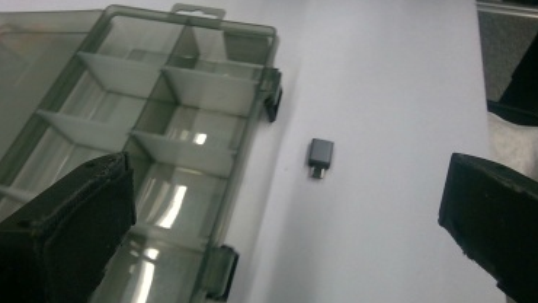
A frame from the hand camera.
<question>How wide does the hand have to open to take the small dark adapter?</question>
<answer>Maybe 1.5 centimeters.</answer>
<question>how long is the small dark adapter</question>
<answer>Roughly 2.5 centimeters.</answer>
